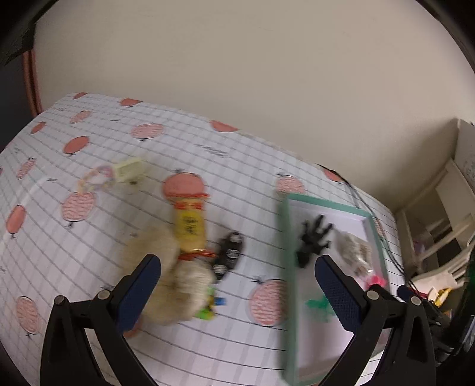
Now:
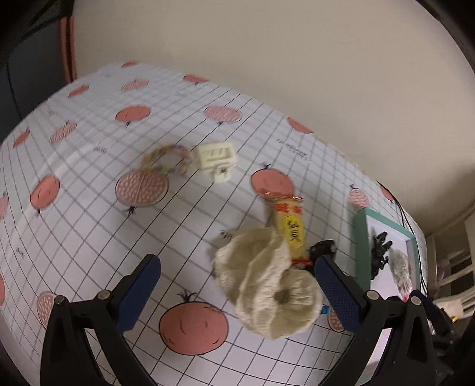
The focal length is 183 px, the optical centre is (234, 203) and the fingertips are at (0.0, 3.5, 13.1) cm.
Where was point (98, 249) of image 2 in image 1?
[51, 258]
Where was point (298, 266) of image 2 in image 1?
[197, 258]
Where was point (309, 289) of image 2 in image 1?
[192, 278]
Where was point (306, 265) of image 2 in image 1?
[208, 256]
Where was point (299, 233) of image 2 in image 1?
[196, 228]
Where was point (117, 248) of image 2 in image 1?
[62, 255]
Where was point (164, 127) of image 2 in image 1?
[98, 152]
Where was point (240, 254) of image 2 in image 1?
[137, 250]
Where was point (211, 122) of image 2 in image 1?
[136, 140]
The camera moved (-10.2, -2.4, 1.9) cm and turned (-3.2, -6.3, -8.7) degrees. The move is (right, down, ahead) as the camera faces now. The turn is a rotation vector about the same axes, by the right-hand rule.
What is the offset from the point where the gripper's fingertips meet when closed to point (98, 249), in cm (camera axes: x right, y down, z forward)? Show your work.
In image 1: (51, 258)
Lens distortion: too large to triangulate
Depth ≈ 17.2 cm
Right of the camera ≈ -16.6 cm
Down from the camera ≈ 5.7 cm
From the fingertips = (right, down, depth) - fingertips = (-16.6, 5.7, 17.2) - (0.0, 3.5, 13.1) = (-16.6, 2.2, 4.1) cm
If I closed now, would that point be between the fingertips? no
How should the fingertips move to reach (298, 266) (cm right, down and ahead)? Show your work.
In image 1: (197, 258)
Lens distortion: too large to triangulate
Depth ≈ 19.4 cm
Right of the camera ≈ 7.4 cm
Down from the camera ≈ 7.3 cm
From the fingertips = (right, down, depth) - fingertips = (7.4, 7.3, 19.4) - (0.0, 3.5, 13.1) = (7.4, 3.8, 6.3) cm
If I closed now, would that point be between the fingertips? no
